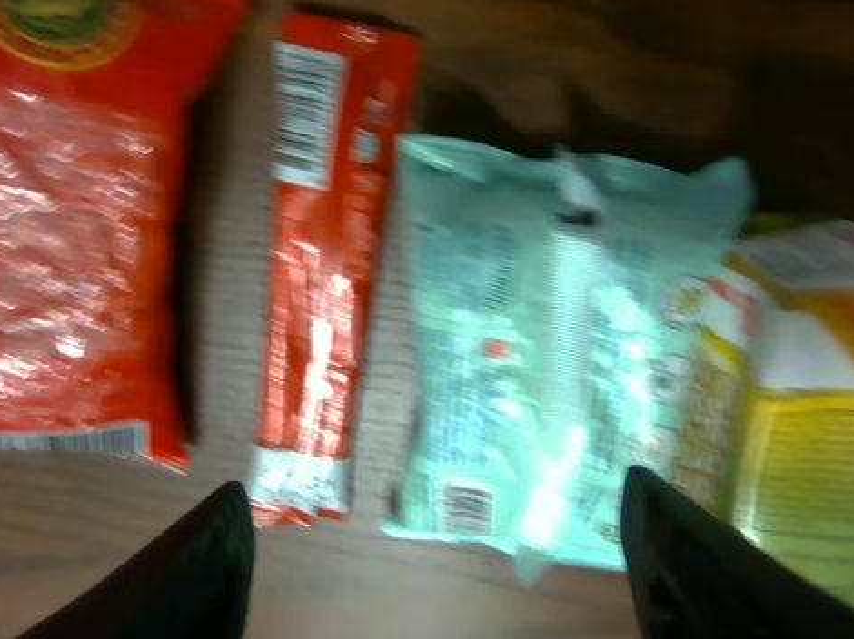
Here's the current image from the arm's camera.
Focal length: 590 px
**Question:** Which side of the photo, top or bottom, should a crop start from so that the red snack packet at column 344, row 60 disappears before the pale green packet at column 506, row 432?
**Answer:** Top.

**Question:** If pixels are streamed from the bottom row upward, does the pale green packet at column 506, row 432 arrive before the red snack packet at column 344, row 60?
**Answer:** Yes.

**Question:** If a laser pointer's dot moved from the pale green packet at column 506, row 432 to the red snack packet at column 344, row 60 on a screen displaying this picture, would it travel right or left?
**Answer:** Left.

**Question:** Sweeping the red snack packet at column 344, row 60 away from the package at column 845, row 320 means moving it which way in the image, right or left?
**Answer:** Left.

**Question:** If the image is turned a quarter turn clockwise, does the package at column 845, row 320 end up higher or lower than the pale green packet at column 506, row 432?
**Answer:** Lower.

